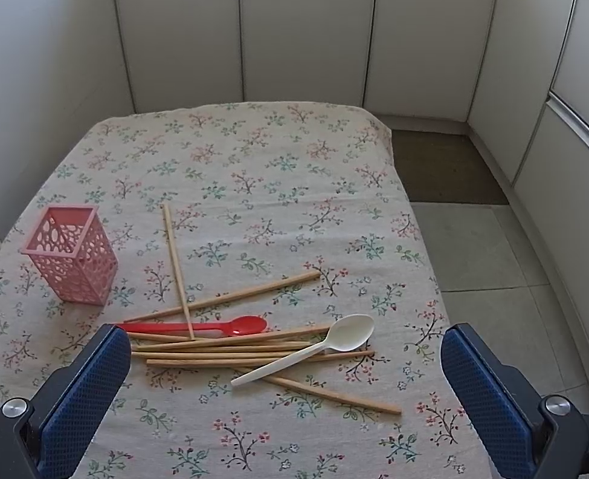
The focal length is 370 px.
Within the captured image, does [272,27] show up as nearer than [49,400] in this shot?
No

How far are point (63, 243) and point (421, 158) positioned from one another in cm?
110.6

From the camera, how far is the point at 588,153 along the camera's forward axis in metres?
0.611

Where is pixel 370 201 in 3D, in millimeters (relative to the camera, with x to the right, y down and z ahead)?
(114, -57, 551)

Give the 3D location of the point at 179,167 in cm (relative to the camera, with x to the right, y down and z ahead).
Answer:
(-19.5, -12.1, 59.9)

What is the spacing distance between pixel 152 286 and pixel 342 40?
95.1 cm

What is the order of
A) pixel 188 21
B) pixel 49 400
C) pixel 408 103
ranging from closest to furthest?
pixel 49 400 < pixel 188 21 < pixel 408 103

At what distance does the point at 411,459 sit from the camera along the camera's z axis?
303 mm

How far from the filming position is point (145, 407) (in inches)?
13.01

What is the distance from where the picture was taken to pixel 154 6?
0.917 m

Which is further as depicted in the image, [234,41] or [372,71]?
[372,71]

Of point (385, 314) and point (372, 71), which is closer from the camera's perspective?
point (385, 314)

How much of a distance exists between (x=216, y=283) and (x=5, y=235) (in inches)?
19.83

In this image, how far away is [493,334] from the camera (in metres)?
0.743

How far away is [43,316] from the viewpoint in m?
0.385

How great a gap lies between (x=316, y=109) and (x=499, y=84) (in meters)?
0.689

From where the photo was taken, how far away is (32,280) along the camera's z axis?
418 mm

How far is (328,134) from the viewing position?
67.0 cm

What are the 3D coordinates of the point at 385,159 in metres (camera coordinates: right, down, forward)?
(0.159, -0.138, 0.624)

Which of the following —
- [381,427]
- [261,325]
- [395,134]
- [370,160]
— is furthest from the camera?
[395,134]

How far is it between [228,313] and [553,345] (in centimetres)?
77.9

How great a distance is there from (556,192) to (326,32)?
0.799m

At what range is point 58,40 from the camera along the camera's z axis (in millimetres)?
670
